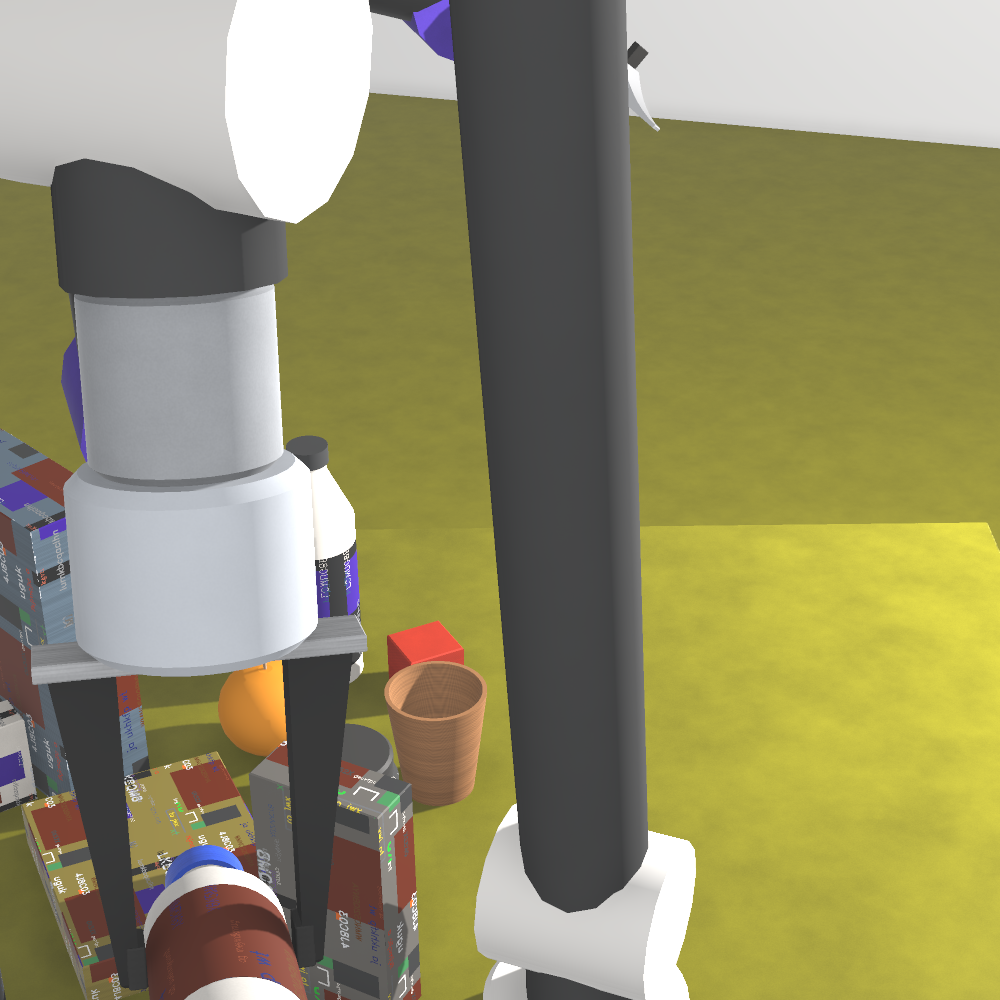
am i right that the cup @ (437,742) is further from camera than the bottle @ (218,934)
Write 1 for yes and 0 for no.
1

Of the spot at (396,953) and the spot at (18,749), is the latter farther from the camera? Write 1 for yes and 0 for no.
1

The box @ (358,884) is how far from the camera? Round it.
In this image, the depth of the box @ (358,884) is roughly 109 cm.

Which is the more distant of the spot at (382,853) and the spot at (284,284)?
Between the spot at (382,853) and the spot at (284,284), the more distant from the lens is the spot at (284,284).

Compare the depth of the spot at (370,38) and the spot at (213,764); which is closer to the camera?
For the spot at (370,38) versus the spot at (213,764), closer to the camera is the spot at (370,38).

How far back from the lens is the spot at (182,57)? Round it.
The distance between the lens and the spot at (182,57) is 53 cm.

